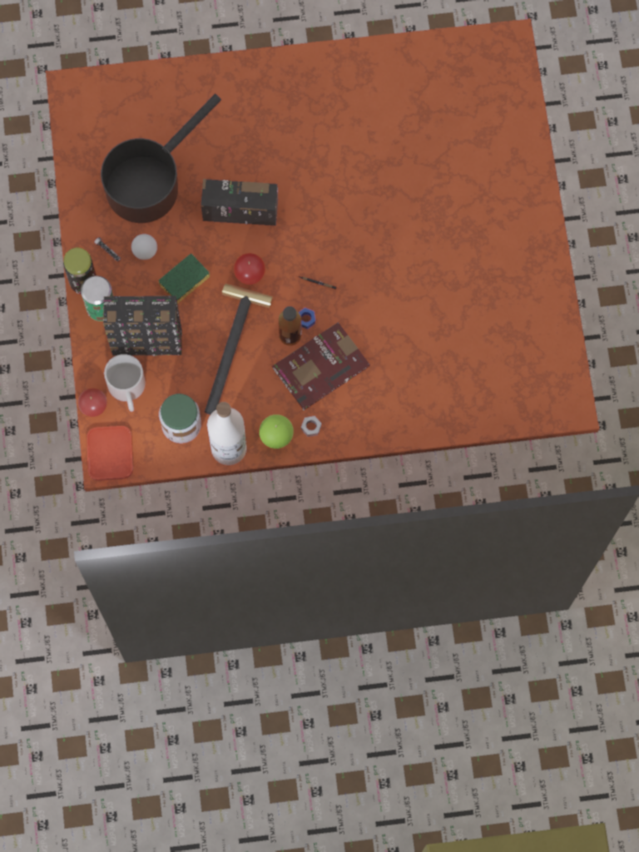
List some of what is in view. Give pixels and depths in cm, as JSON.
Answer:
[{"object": "bottle", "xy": [226, 434], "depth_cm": 433.0}, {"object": "can", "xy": [96, 295], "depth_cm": 450.5}]

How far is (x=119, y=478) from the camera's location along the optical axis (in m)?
4.505

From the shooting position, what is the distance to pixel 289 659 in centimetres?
534.4

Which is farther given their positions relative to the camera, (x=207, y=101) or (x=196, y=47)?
(x=196, y=47)

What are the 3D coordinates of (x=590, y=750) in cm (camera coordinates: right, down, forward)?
(69.1, 82.9, 528.2)

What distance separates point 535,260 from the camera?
466.5 cm

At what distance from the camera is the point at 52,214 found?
5686 mm

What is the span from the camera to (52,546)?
542.4 centimetres

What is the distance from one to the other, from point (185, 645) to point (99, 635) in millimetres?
278

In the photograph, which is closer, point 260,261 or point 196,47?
point 260,261

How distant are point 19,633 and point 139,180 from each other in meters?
1.327

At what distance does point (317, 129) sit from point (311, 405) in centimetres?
66.3

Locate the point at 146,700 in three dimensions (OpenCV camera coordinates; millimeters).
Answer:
(-443, 704, 5312)

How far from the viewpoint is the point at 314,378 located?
4.572m

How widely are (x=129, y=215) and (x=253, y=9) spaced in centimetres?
142.9

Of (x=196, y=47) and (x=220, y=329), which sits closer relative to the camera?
(x=220, y=329)

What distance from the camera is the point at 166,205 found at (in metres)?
4.649

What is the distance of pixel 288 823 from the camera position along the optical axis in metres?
5.227
